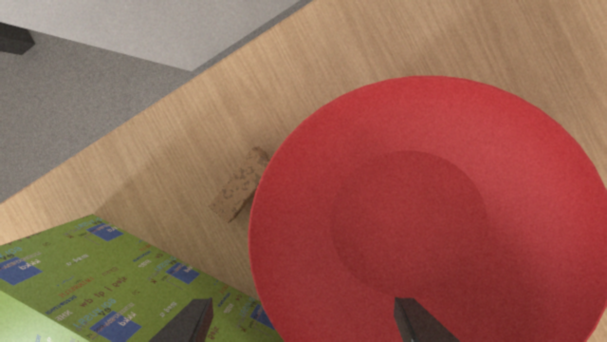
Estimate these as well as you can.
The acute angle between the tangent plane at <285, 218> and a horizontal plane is 45 degrees.
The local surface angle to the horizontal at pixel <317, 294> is 41 degrees.
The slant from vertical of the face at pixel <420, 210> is 90 degrees.
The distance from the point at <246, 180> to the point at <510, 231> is 16.3 centimetres.
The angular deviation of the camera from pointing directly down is 14 degrees.
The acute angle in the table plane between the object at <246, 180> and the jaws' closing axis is 51 degrees.
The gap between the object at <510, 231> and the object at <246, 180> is 2.1 centimetres.
